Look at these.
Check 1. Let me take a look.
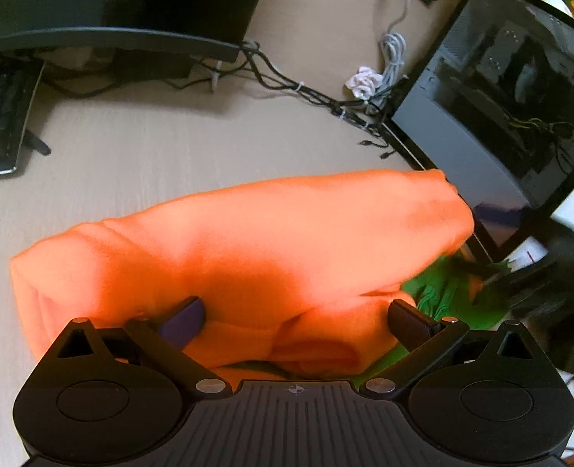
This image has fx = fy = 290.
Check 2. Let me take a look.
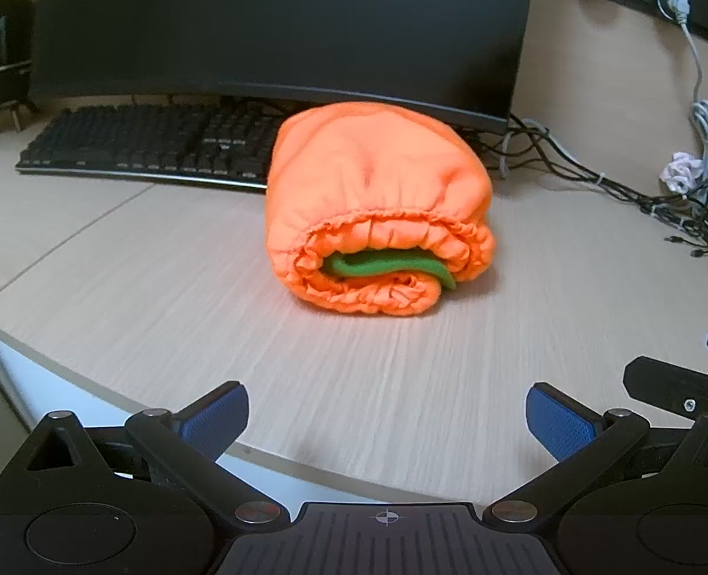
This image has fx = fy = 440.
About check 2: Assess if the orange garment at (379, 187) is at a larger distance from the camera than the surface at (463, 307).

no

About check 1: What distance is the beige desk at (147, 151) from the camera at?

The depth is 25.1 centimetres.

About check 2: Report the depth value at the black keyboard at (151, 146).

It's roughly 45.6 centimetres from the lens.

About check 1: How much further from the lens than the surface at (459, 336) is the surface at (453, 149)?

By about 35.3 centimetres.

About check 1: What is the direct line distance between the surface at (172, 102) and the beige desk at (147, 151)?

roughly 11.3 centimetres

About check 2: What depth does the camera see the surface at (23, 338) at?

Roughly 23.8 centimetres.

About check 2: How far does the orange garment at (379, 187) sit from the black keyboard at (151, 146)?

The distance is about 33.5 centimetres.

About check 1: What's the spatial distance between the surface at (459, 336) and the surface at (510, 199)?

Around 39.9 centimetres, point to point.

